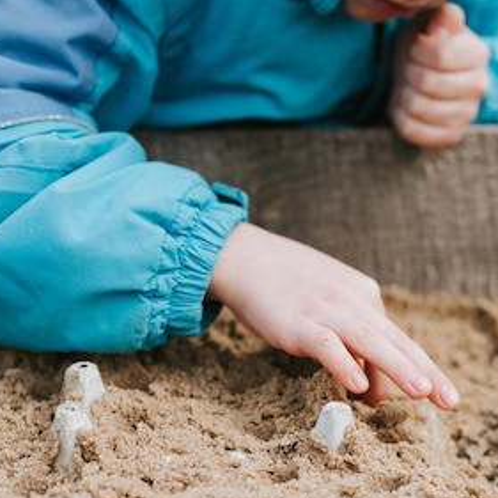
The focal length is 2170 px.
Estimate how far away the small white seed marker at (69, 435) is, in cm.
94.1
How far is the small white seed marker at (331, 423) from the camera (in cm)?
95.1
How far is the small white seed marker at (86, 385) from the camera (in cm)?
97.2
